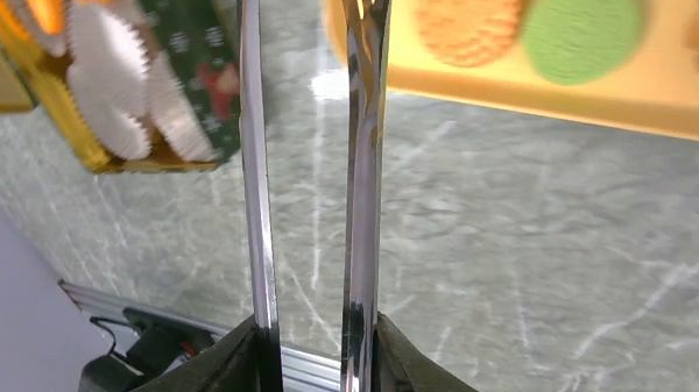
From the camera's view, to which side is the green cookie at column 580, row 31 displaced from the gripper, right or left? right
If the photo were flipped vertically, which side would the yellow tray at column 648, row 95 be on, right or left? right
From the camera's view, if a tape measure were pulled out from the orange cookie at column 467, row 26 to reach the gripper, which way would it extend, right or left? left
